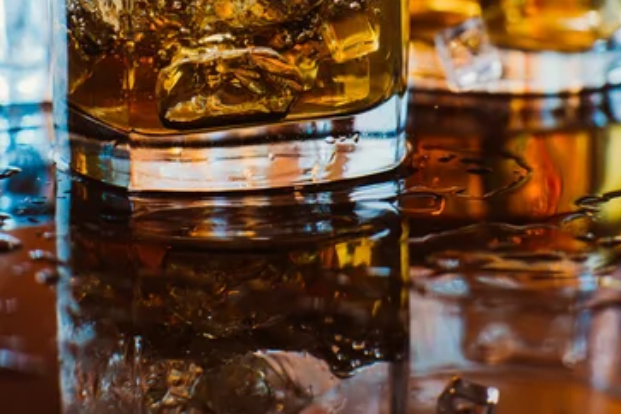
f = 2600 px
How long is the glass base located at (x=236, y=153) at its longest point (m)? 0.082 m
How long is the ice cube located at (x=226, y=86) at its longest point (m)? 0.034 m
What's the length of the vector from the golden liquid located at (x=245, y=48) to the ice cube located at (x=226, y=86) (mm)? 10 mm
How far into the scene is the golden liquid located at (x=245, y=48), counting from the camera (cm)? 60.2 cm
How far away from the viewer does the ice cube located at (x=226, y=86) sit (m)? 0.598 m
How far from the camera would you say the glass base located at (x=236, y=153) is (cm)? 60.5 cm
